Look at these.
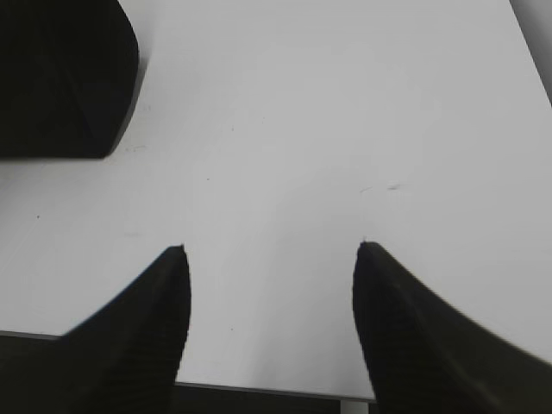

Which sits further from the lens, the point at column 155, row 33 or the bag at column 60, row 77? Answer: The point at column 155, row 33
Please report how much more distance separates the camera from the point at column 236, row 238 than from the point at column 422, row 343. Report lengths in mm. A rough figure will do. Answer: 289 mm
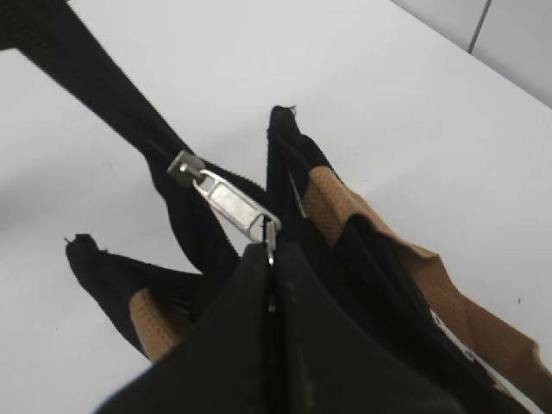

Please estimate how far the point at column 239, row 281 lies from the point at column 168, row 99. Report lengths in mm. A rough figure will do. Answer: 392 mm
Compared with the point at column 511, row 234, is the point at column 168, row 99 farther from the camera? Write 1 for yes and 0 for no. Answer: 1
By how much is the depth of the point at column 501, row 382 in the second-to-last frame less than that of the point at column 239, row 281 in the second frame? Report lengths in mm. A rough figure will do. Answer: 35 mm
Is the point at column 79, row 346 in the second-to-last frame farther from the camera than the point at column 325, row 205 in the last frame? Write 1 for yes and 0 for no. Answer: 0
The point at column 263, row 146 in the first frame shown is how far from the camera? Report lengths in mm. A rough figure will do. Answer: 424 mm
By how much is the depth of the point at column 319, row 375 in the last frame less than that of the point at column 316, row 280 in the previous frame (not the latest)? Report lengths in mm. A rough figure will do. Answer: 279 mm
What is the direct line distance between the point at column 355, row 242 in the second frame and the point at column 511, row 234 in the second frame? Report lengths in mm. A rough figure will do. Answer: 224 mm
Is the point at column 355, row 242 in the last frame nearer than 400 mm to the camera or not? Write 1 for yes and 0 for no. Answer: 1
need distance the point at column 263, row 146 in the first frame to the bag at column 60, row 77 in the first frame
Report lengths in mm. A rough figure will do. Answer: 185 mm
